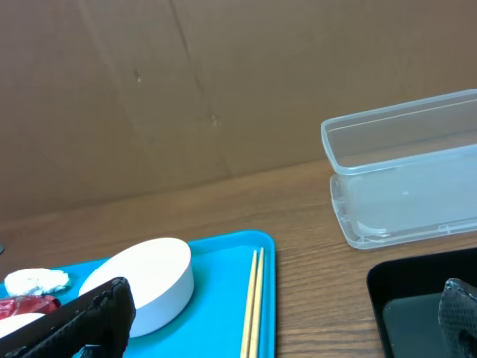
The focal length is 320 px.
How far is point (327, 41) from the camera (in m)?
0.533
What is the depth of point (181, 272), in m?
0.332
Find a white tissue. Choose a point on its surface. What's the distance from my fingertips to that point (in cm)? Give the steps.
Where the fingertips would meet: pixel (284, 296), depth ≈ 9.5 cm
White tissue: pixel (40, 281), depth ≈ 41.8 cm
Ahead = object depth - fingertip depth = 41.8 - 9.5 = 32.3 cm
Right of the fingertips ≈ -32.0 cm
Down from the fingertips ≈ 10.1 cm
Distance = sqrt(ahead^2 + right^2 + down^2) = sqrt(32.3^2 + (-32.0)^2 + 10.1^2) = 46.6 cm
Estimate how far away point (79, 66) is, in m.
0.554
